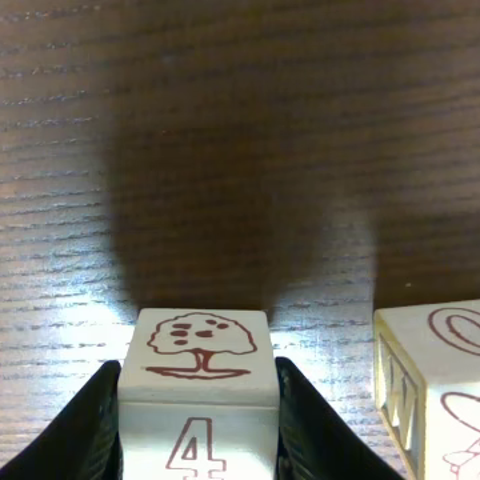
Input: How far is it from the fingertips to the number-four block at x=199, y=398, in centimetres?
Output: 1.8 centimetres
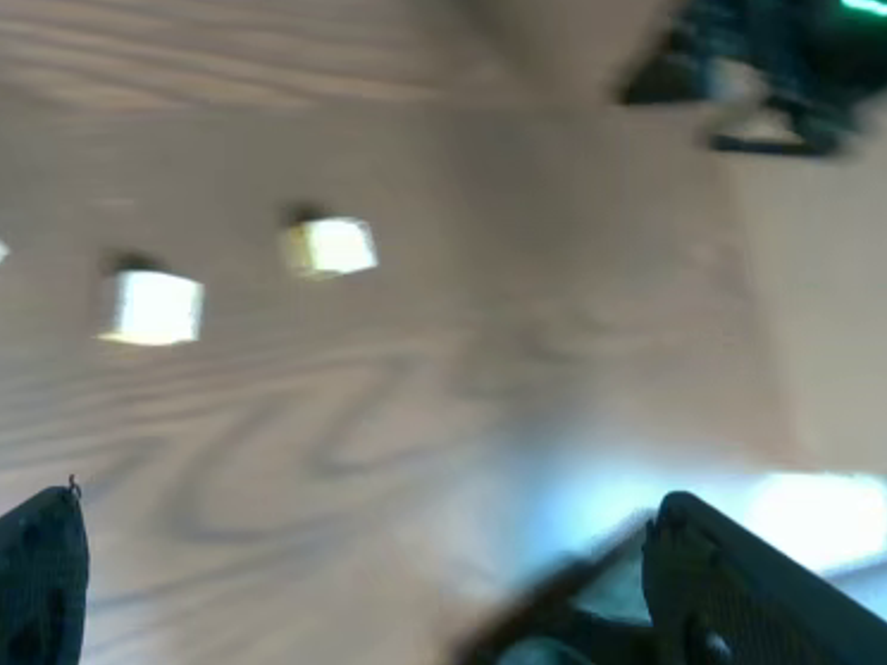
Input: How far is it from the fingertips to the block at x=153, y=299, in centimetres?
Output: 30.8 centimetres
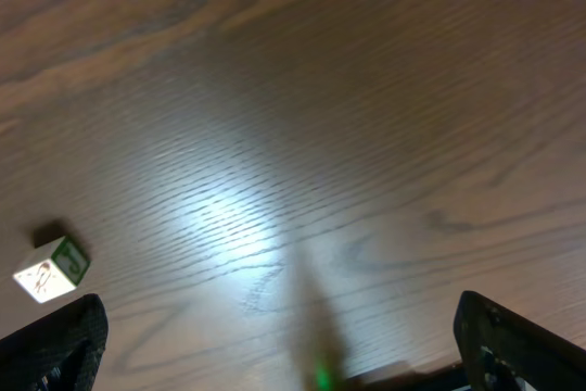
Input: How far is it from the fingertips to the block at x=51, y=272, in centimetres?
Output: 21.0 centimetres
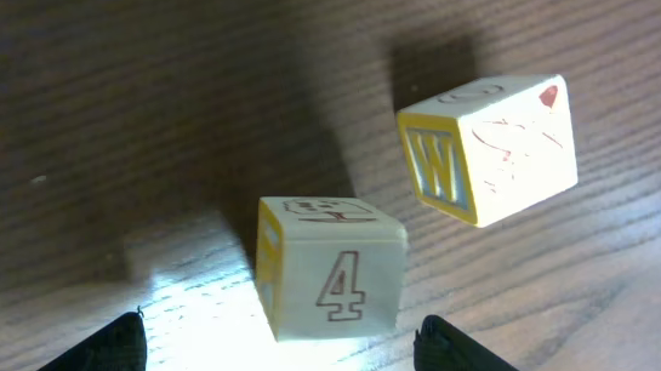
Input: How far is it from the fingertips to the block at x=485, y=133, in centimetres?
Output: 6.8 centimetres
